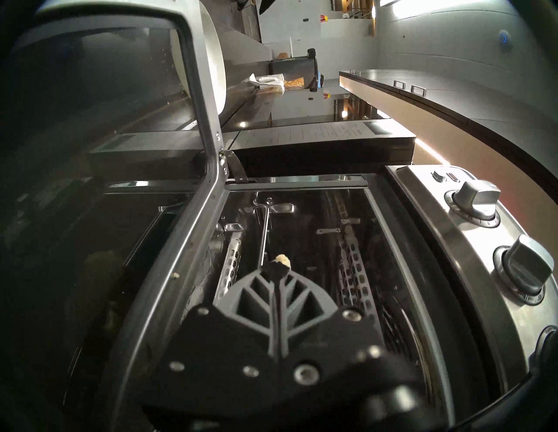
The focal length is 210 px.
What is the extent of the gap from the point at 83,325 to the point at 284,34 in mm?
5410

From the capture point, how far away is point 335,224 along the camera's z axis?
245 mm

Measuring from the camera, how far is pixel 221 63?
1.228 feet

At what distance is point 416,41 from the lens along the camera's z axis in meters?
2.663

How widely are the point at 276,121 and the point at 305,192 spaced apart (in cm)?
20.6

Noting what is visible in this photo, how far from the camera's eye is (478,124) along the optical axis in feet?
1.412

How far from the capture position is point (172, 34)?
0.136m

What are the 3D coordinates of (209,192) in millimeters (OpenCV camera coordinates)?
(-62, -17, 194)

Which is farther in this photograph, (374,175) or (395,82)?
(395,82)

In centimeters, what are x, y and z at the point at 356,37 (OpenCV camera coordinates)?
(171.0, -371.6, 395.9)

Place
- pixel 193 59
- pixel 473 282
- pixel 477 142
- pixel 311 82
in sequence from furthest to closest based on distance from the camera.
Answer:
pixel 311 82
pixel 477 142
pixel 193 59
pixel 473 282

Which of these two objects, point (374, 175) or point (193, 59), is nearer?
point (193, 59)

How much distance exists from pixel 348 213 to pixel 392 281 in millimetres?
99

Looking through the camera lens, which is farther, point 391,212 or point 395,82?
point 395,82

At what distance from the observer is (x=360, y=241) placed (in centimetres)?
22.4

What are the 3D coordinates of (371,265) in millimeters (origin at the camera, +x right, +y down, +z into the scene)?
(90, 51, 194)

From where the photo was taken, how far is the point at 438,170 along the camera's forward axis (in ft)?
0.654

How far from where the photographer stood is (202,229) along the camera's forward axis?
16.9 centimetres

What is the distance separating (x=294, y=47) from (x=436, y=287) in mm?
5311

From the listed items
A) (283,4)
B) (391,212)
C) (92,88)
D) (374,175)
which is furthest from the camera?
(283,4)

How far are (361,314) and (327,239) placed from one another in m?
0.185

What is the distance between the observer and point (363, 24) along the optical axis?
384.1cm
